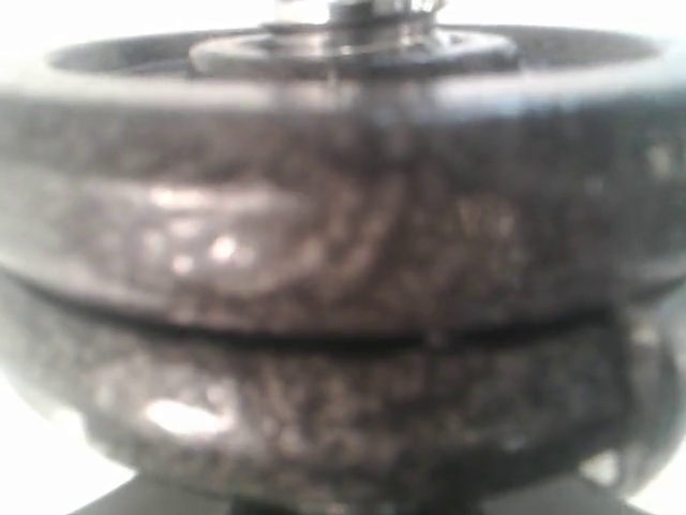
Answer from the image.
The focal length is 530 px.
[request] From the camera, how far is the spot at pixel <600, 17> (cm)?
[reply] About 32.2 cm
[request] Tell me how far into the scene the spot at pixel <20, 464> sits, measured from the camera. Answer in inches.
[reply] About 8.3 in
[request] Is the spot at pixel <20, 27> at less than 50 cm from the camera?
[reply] Yes
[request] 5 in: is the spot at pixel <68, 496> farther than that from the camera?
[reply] Yes
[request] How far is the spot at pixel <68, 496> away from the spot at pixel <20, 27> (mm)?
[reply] About 222 mm
